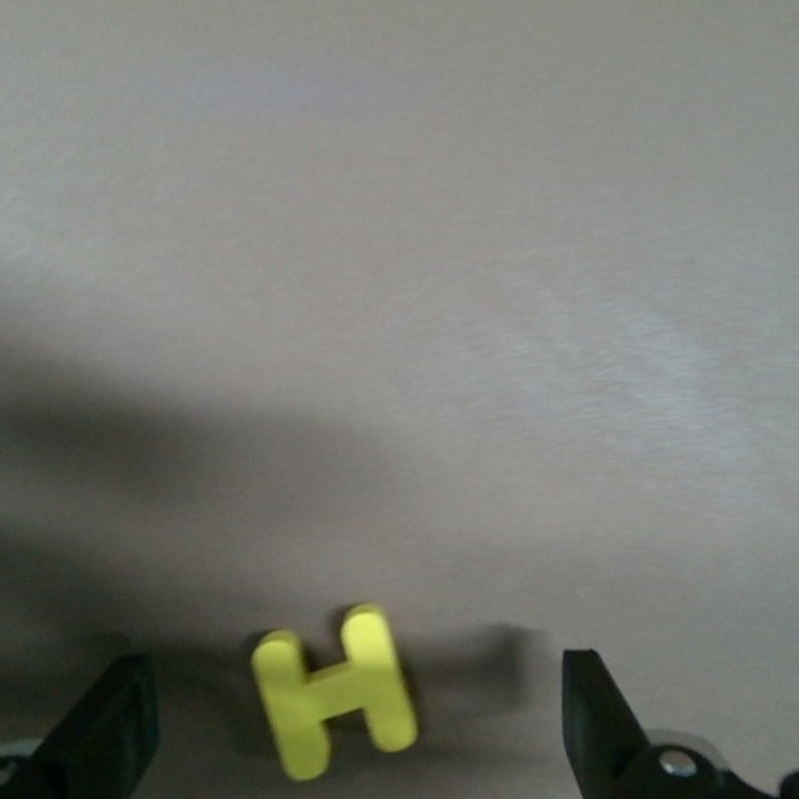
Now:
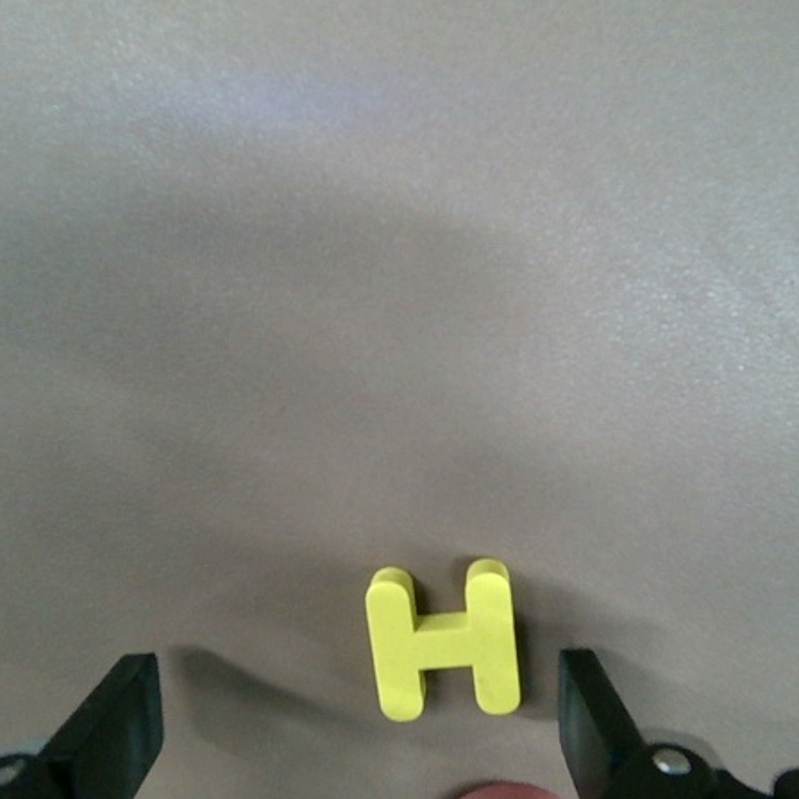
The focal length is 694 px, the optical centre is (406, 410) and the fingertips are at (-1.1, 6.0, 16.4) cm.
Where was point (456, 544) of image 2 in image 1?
[330, 597]
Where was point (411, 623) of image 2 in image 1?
[301, 674]
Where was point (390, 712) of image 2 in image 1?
[295, 771]
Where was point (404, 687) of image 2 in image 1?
[304, 742]
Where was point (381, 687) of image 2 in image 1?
[282, 745]
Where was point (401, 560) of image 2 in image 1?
[281, 622]
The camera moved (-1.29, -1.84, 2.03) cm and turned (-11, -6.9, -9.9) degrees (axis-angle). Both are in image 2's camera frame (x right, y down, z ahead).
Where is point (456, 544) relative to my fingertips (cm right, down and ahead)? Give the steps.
In image 1: (330, 597)
Lens distortion: small
Corrected for the turn = (330, 597) rotated by (11, 6.9, 9.9) degrees = (396, 451)
Disparity in y = 451 - 544 = -93 px
Pixels from centre = 451 - 410 = 41 px
Depth = (focal length · move down - pixels from centre · move ahead) / disparity = (694 · (-1.84) - 41 · 2.03) / (-93) = (-1276.96 - 83.23) / (-93) = -1360.19 / (-93) = 14.6 cm
Right of the camera = (x - centre x) · depth / focal length = (456 - 406) · 14.6 / 694 = 1.1 cm
Down from the camera = (y - centre y) · depth / focal length = (544 - 410) · 14.6 / 694 = 2.8 cm
Offset = (right, down, depth) - fingertips = (1.1, 2.8, 14.6) - (-1.1, 6.0, 16.4) = (2.2, -3.2, -1.8) cm
Is that point where the fingertips would close? no
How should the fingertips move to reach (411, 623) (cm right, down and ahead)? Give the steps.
In image 1: (301, 674)
Lens distortion: small
Corrected for the turn = (301, 674) rotated by (11, 6.9, 9.9) degrees = (358, 515)
Disparity in y = 515 - 623 = -108 px
Pixels from centre = 515 - 410 = 105 px
Depth = (focal length · move down - pixels from centre · move ahead) / disparity = (694 · (-1.84) - 105 · 2.03) / (-108) = (-1276.96 - 213.15) / (-108) = -1490.11 / (-108) = 13.8 cm
Right of the camera = (x - centre x) · depth / focal length = (411 - 406) · 13.8 / 694 = 0.1 cm
Down from the camera = (y - centre y) · depth / focal length = (623 - 410) · 13.8 / 694 = 4.2 cm
Offset = (right, down, depth) - fingertips = (0.1, 4.2, 13.8) - (-1.1, 6.0, 16.4) = (1.2, -1.8, -2.6) cm
Is that point where the fingertips would close? no
